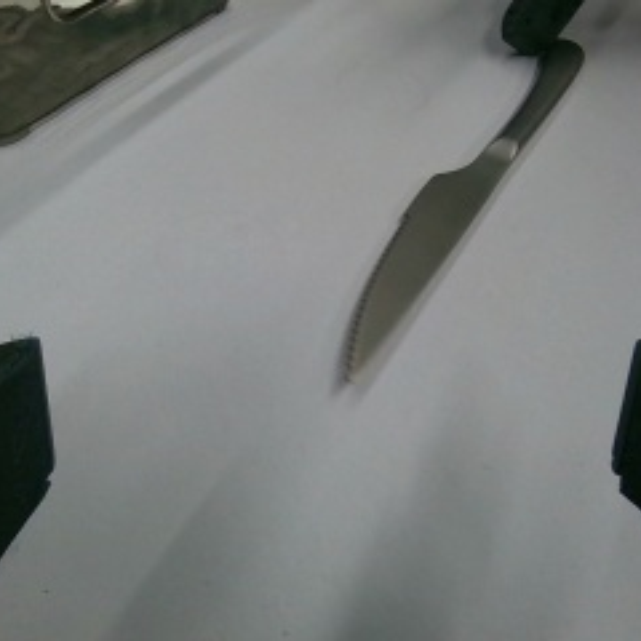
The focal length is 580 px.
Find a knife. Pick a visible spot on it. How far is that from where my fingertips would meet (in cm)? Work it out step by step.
Where the fingertips would meet: pixel (330, 359), depth ≈ 11.4 cm
Knife: pixel (444, 209), depth ≈ 20.2 cm
Ahead = object depth - fingertip depth = 20.2 - 11.4 = 8.8 cm
Right of the fingertips ≈ 4.8 cm
Down from the fingertips ≈ -4.6 cm
Straight-line distance = √(ahead² + right² + down²) = √(8.8² + 4.8² + (-4.6)²) = 11.0 cm
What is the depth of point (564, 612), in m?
0.124
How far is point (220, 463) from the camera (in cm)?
14.0
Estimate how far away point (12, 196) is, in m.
0.192
